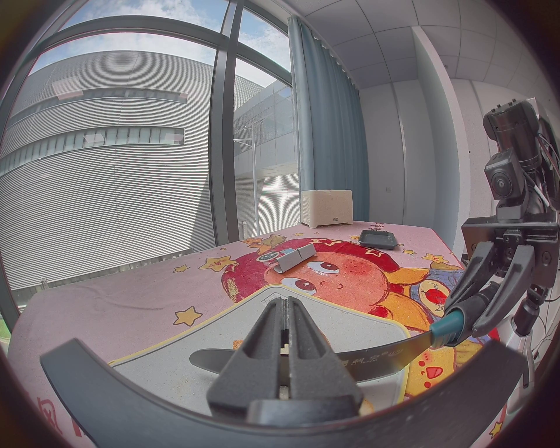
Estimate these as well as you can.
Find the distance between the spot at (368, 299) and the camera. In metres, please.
around 0.179 m
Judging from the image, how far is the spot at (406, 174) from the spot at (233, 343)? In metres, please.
around 3.009 m
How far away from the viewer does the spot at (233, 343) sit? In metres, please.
around 0.120 m
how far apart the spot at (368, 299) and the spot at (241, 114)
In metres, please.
around 1.119 m
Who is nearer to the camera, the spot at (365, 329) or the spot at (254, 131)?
the spot at (365, 329)
